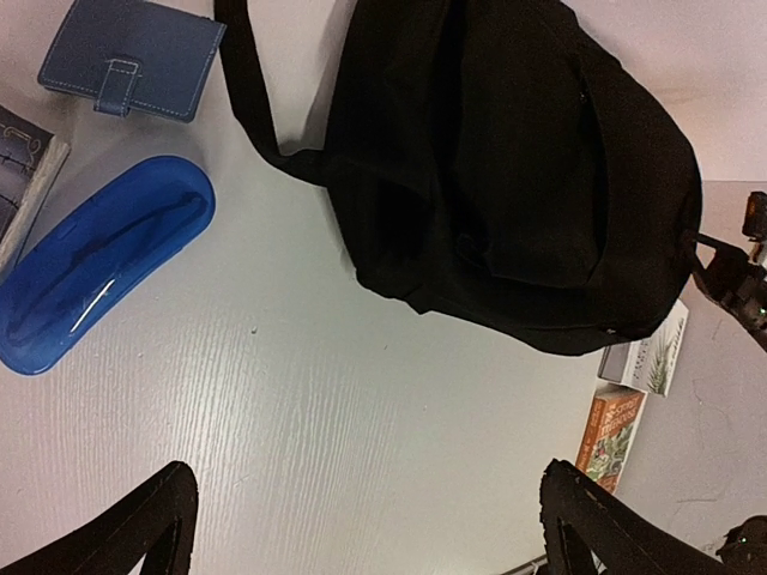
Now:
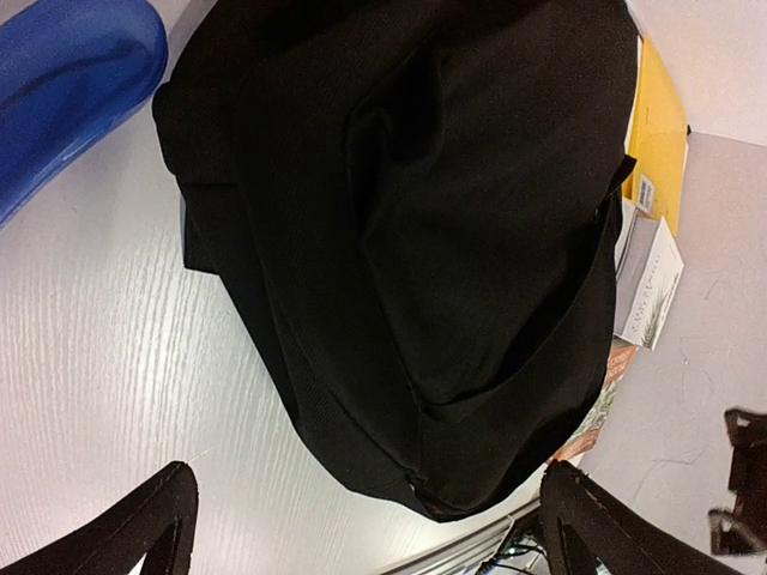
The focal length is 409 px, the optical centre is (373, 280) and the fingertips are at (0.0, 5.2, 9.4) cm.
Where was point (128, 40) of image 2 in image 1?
[189, 191]
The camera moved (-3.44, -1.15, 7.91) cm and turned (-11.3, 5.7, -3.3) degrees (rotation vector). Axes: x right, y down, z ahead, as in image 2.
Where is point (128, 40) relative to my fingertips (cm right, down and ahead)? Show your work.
In image 1: (189, 191)
Lens distortion: too large to triangulate
Estimated depth ≈ 11.1 cm
Right of the camera ≈ -8.8 cm
Down from the camera ≈ -8.6 cm
From the fingertips = (right, down, depth) - fingertips = (-8.8, -8.6, 11.1) - (0.0, 5.2, 9.4) = (-8.8, -13.8, 1.7) cm
Would closing now pinch that exact spot? no
